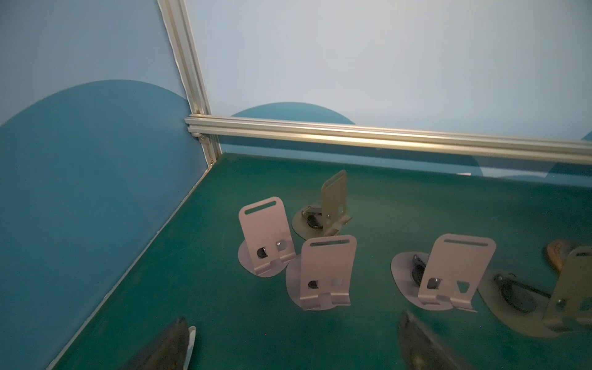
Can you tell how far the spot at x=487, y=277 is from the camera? Depth: 11.5 in.
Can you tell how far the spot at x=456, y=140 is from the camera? Depth: 15.4 in.
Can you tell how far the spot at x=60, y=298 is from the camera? Depth: 9.8 in.
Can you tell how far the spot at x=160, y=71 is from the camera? Depth: 15.3 in.
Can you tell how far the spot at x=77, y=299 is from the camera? Depth: 10.5 in.
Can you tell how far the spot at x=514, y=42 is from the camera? Depth: 12.9 in.
